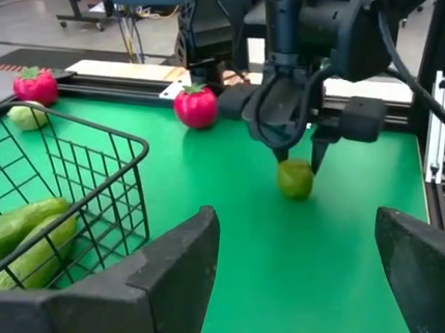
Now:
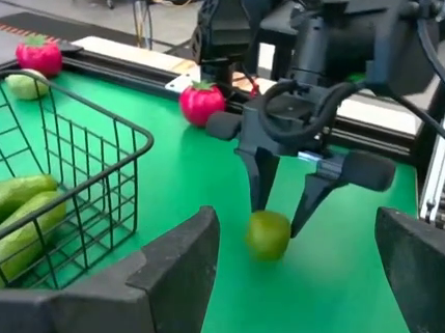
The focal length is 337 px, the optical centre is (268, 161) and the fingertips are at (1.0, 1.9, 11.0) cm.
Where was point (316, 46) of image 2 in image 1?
[288, 26]
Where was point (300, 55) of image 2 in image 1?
[276, 37]
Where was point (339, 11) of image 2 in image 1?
out of view
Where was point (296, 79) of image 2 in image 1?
[278, 62]
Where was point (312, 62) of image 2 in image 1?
[288, 42]
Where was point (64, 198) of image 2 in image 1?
[71, 213]
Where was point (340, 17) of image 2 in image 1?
out of view
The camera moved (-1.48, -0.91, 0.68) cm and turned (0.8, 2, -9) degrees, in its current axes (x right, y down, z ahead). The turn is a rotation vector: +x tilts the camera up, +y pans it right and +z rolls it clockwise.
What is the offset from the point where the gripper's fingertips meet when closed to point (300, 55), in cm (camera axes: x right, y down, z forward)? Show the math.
Same point in image 1: (276, 37)
Lens distortion: small
Corrected for the turn = (276, 37) rotated by (-0.8, -2, 9) degrees = (283, 44)
Shift in x = 283 - 300 = -17 px
Pixels from centre = 283 - 268 = 15 px
Depth = (focal length · move right - pixels from centre · move ahead) / shift = (337 · (-1.48) - 15 · 0.68) / (-17) = (-498.76 - 10.2) / (-17) = -508.96 / (-17) = 29.9 cm
Right of the camera = (x - centre x) · depth / focal length = (300 - 268) · 29.9 / 337 = 2.8 cm
Down from the camera = (y - centre y) · depth / focal length = (55 - 161) · 29.9 / 337 = -9.4 cm
Offset = (right, down, depth) - fingertips = (2.8, -9.4, 29.9) - (1.0, 1.9, 11.0) = (1.8, -11.3, 18.9) cm
Would the fingertips close on that exact spot? no
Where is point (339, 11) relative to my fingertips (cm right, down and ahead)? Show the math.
Same point in image 1: out of view, so can't triangulate
Estimated depth ≈ 26.8 cm
Right of the camera = (x - centre x) · depth / focal length = (339 - 268) · 26.8 / 337 = 5.6 cm
Down from the camera = (y - centre y) · depth / focal length = (11 - 161) · 26.8 / 337 = -11.9 cm
Offset = (right, down, depth) - fingertips = (5.6, -11.9, 26.8) - (1.0, 1.9, 11.0) = (4.6, -13.8, 15.8) cm
Would the fingertips close on that exact spot? no
